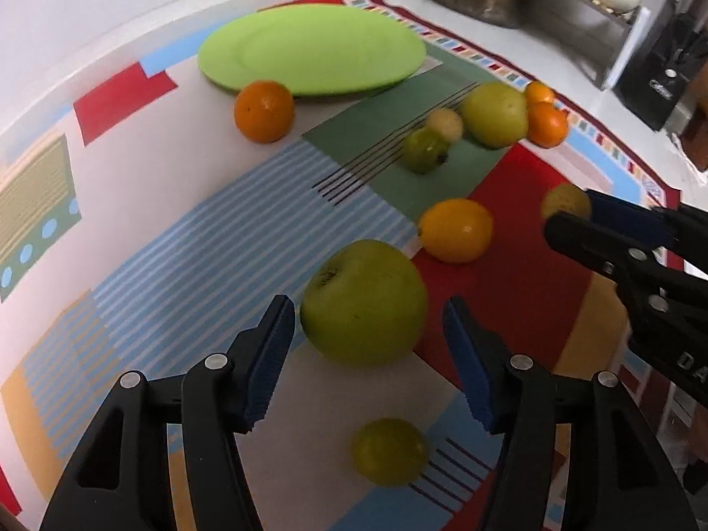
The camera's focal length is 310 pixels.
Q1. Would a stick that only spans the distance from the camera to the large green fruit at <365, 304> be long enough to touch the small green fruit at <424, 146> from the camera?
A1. no

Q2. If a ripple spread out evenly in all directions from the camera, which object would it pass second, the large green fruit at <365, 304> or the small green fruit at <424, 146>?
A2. the small green fruit

